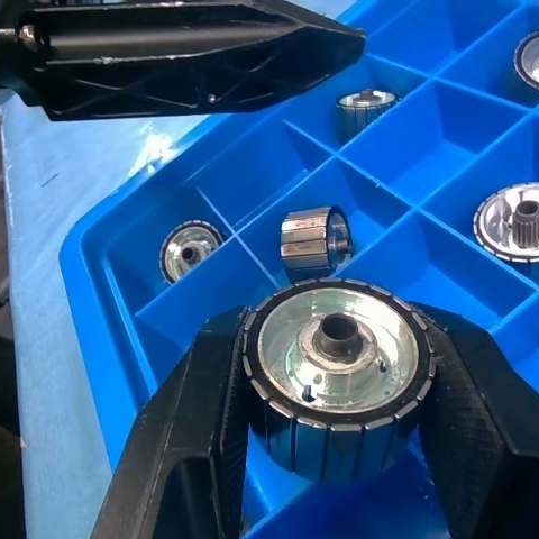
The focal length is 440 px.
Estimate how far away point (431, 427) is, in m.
0.078
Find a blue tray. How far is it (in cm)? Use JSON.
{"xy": [465, 135], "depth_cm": 19.8}
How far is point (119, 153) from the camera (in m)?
0.371
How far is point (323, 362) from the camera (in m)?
0.079
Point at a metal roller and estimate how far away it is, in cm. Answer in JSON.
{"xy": [338, 359], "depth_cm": 7.8}
